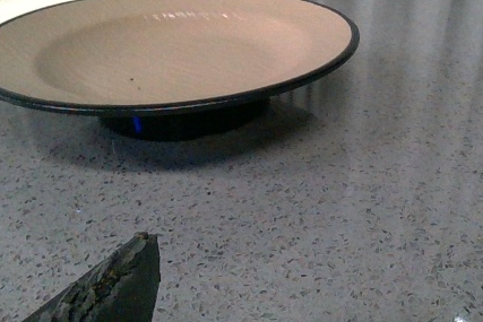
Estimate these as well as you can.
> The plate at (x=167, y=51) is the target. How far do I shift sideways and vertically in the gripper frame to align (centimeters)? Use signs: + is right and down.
[-10.2, 3.5]
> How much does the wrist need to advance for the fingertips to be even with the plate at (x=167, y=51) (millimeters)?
244
